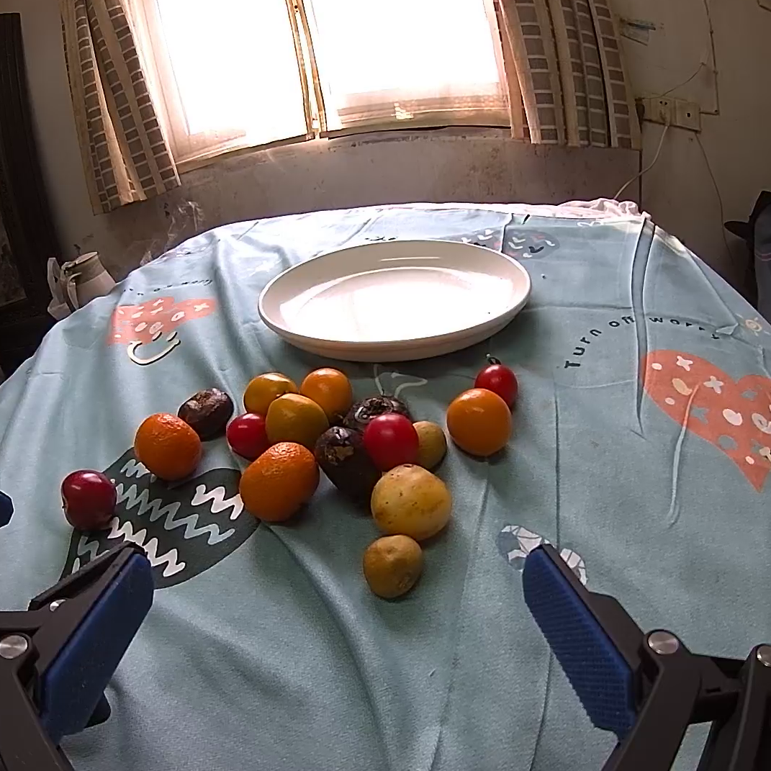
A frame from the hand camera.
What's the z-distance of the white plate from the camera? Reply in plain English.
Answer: That's 42.4 cm.
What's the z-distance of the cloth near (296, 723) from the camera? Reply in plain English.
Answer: That's 14.5 cm.
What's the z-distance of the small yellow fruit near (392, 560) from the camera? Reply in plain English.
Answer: That's 18.4 cm.
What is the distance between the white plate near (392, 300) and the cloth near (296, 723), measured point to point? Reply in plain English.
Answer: The distance is about 37.3 cm.
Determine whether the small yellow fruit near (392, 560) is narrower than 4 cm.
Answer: Yes.
